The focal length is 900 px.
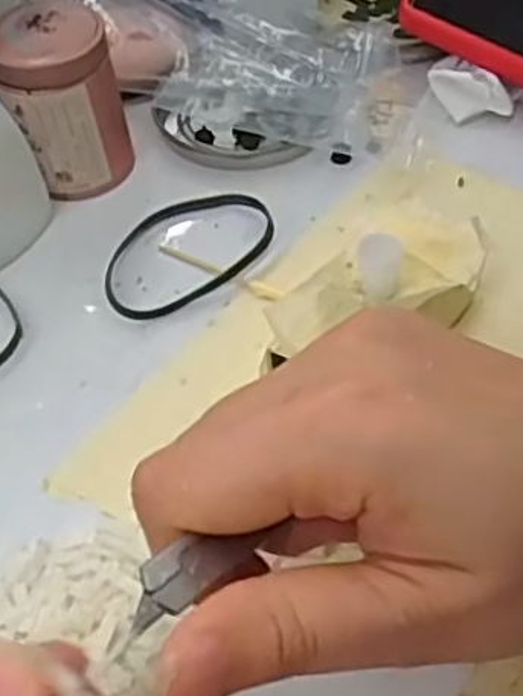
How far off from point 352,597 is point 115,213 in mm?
226

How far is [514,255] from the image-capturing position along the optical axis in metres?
0.33

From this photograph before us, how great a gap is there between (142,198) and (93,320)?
0.07m

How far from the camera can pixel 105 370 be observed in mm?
313

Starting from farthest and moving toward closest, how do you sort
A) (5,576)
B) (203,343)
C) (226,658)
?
(203,343), (5,576), (226,658)

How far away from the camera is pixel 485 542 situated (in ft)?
0.57

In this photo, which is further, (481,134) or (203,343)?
(481,134)

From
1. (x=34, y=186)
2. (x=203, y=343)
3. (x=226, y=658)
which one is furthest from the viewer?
(x=34, y=186)

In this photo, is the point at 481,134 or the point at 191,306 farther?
the point at 481,134

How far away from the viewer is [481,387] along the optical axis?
19.1 centimetres

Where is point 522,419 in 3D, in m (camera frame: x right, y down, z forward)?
(0.054, 0.015, 0.185)

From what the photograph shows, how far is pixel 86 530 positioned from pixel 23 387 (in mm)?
62

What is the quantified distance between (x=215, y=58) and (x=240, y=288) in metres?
0.11

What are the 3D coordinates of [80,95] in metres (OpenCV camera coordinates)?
(-0.066, -0.093, 0.333)

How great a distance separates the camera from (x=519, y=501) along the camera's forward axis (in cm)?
17.6

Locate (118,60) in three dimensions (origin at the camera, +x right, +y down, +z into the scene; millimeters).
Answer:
(-66, -133, 414)

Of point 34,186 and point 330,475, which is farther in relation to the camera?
point 34,186

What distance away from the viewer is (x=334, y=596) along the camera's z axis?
17.6 cm

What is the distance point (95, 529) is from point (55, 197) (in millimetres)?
151

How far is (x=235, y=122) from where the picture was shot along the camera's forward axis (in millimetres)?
383

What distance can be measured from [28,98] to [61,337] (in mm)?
89

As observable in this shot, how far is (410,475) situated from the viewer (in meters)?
0.17

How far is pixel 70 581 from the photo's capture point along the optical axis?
0.26 metres
